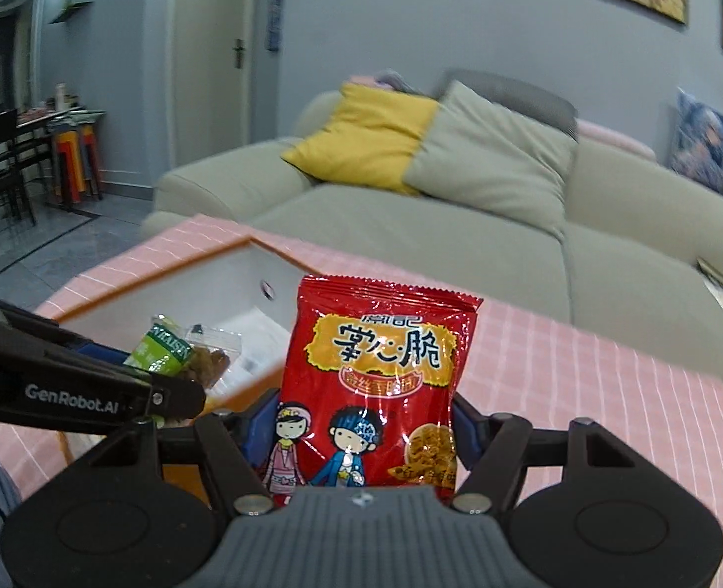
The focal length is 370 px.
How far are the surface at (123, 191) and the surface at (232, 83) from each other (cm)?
The distance separating the surface at (123, 191) and the surface at (232, 83) is roughly 113.5 cm.

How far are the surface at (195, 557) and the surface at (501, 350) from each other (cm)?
The distance separating the surface at (195, 557) and the surface at (501, 350) is roughly 48.0 cm.

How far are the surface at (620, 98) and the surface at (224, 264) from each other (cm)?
The distance separating the surface at (620, 98) and the surface at (224, 264) is roughly 138.6 cm.

